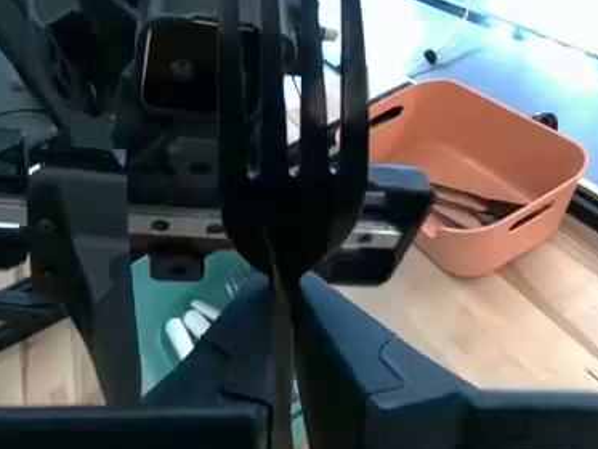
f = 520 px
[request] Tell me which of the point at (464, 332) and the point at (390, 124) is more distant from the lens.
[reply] point at (390, 124)
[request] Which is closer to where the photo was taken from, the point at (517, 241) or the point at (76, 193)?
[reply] point at (76, 193)
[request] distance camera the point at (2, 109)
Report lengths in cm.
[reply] 78
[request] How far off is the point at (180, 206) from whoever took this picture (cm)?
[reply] 19
